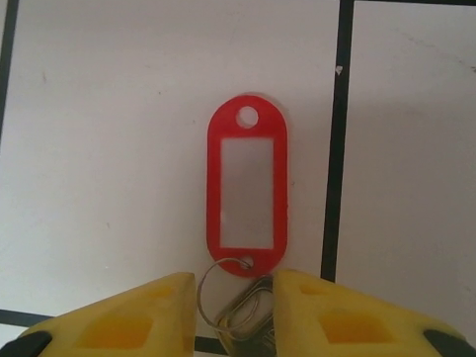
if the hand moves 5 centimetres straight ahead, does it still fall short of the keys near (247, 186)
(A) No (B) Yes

A

